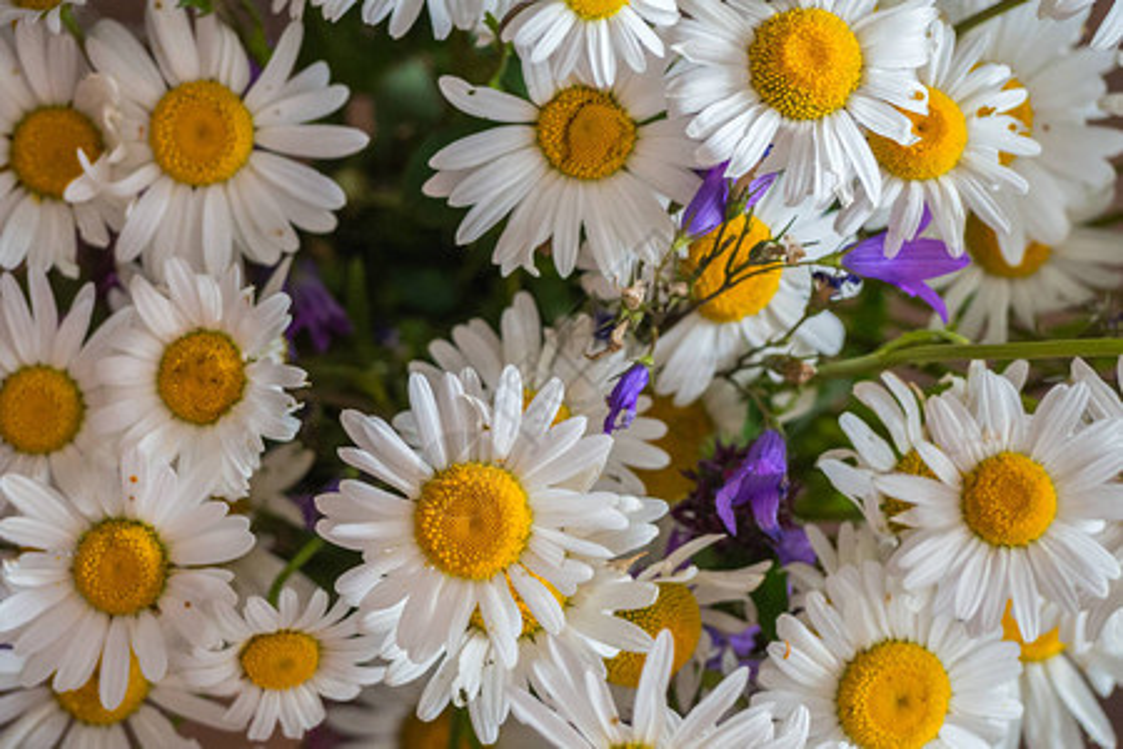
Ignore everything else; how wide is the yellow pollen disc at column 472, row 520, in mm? Approximately 17 millimetres.
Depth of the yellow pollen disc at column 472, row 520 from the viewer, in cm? Approximately 30.1 centimetres.
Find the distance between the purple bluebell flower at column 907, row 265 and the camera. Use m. Approximately 0.314 metres.
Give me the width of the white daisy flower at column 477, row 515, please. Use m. Approximately 0.049 metres.
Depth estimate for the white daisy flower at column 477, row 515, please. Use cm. Approximately 30.1 centimetres.
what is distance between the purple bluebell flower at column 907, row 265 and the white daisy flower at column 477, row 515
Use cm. Approximately 7.6 centimetres.
